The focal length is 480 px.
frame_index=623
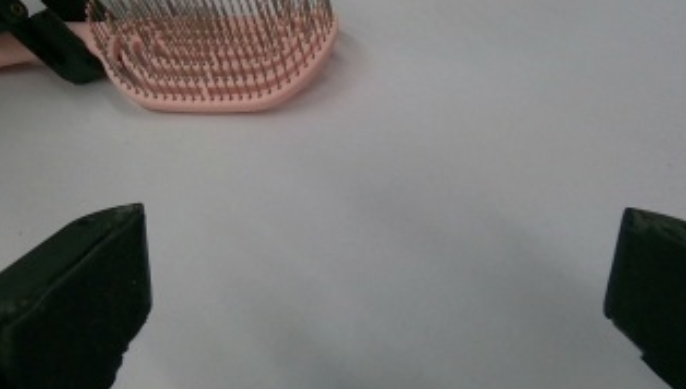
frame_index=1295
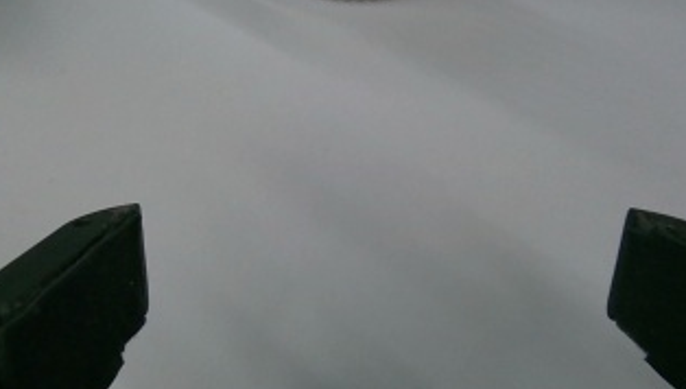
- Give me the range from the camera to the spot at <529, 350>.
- 5.7in
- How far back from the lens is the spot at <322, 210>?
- 7.0in
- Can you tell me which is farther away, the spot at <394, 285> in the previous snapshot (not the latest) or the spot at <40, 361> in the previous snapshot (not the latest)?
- The spot at <394, 285> in the previous snapshot (not the latest)
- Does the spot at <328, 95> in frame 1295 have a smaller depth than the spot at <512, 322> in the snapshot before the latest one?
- No
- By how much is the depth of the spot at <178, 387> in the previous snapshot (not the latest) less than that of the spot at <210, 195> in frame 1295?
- 1.3in
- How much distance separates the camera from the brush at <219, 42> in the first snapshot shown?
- 9.3in
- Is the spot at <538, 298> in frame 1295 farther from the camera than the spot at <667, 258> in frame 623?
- Yes
